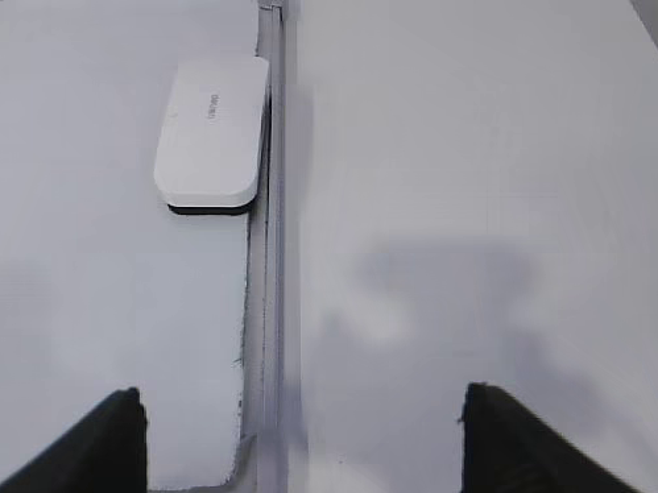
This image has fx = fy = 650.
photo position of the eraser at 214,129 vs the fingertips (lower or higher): higher
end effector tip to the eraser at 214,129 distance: 31.2 cm
